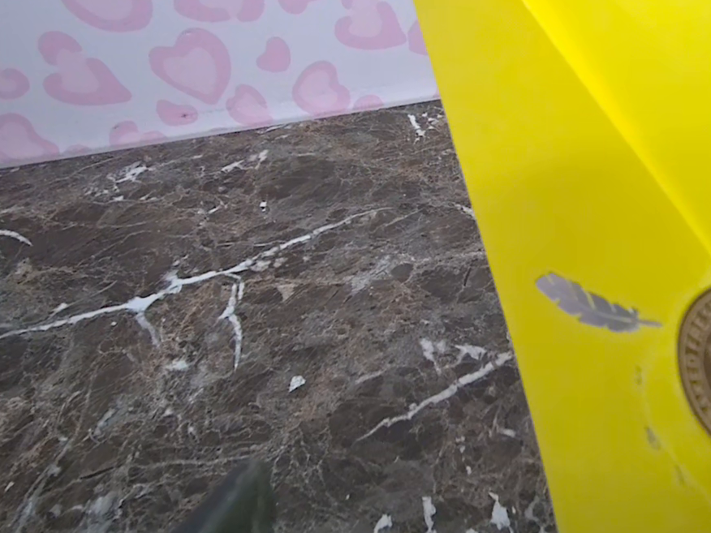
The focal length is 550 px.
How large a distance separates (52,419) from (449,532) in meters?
0.252

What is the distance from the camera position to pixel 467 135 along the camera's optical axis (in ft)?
0.321

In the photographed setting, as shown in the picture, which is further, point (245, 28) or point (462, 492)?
point (245, 28)

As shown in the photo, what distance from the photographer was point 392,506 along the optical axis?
0.317 meters

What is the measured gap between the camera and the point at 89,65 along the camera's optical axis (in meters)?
0.560

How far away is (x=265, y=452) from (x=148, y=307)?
0.494ft

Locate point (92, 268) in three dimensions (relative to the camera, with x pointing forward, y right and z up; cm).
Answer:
(48.1, -19.2, 0.4)

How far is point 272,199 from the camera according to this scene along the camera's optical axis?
0.496 metres

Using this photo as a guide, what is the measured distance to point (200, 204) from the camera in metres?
0.508

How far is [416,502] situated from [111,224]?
1.108ft

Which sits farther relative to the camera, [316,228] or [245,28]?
[245,28]

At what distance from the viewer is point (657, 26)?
0.226 feet

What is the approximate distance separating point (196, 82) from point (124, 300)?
0.225 metres

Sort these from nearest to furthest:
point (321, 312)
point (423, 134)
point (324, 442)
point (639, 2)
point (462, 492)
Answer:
point (639, 2) → point (462, 492) → point (324, 442) → point (321, 312) → point (423, 134)

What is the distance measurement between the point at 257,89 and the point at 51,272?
0.231m

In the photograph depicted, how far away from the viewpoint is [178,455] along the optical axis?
366 millimetres

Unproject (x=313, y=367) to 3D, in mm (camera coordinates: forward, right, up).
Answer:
(382, -22, -59)

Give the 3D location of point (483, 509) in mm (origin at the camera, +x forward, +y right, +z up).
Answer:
(304, 71, -120)

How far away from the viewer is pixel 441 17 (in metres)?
0.096

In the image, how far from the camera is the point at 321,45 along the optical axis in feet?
1.786

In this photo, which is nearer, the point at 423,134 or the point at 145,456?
the point at 145,456

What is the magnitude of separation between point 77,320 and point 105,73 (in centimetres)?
24.1

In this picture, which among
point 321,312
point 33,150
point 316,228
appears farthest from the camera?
point 33,150
